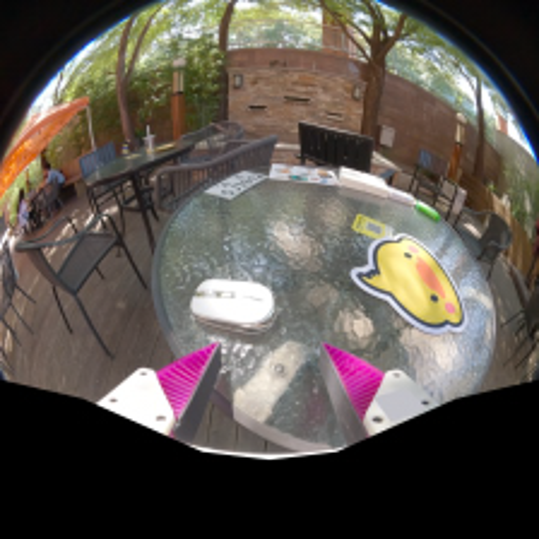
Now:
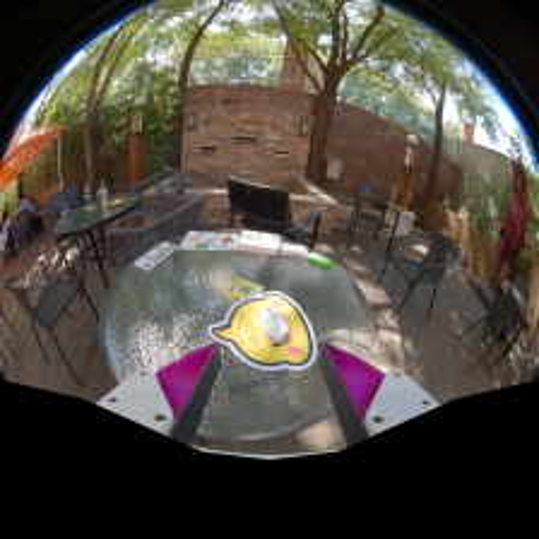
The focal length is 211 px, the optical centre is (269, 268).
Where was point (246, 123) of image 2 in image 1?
[296, 84]
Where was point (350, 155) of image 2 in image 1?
[402, 124]
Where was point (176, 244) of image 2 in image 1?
[262, 173]
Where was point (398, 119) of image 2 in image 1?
[442, 97]
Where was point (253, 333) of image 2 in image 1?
[407, 283]
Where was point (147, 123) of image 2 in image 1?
[189, 84]
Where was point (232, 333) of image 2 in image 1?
[384, 282]
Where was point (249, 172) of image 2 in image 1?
hidden
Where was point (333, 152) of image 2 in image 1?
[385, 119]
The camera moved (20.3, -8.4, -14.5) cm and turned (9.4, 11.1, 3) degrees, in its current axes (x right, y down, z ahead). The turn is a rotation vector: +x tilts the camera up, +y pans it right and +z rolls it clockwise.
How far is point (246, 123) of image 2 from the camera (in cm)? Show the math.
Match in image 1: (296, 84)
Lens distortion: too large to triangulate
Depth by eye: about 339.8 cm
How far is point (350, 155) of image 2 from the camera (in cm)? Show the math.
Match in image 1: (402, 124)
Lens distortion: too large to triangulate
Depth by eye: about 406.5 cm
